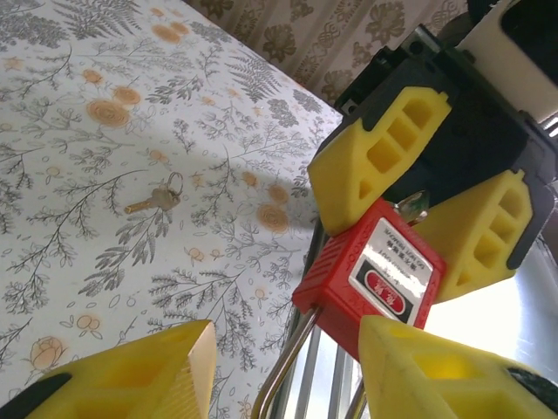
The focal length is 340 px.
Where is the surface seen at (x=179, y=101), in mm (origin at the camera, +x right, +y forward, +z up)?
(-126, 416, 133)

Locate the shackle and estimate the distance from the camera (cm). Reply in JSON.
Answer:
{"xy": [283, 367], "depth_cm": 8.9}

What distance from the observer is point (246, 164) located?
1.347 feet

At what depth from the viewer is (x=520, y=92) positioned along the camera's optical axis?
0.14m

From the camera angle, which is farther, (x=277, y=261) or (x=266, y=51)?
(x=266, y=51)

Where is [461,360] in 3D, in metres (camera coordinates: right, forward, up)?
(0.036, 0.067, -0.030)

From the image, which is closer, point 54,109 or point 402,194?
point 402,194

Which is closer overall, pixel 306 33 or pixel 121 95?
pixel 121 95

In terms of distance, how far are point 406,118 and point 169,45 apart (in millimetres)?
457

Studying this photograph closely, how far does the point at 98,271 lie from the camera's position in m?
0.25

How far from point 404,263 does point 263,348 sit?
20.1 cm

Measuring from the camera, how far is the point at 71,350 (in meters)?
0.21

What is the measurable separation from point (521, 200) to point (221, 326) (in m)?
0.22

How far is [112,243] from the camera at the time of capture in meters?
0.27

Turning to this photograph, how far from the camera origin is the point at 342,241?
0.366ft

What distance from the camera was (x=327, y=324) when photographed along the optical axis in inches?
4.16

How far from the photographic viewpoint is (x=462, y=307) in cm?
47.2

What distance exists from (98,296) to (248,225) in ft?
0.51
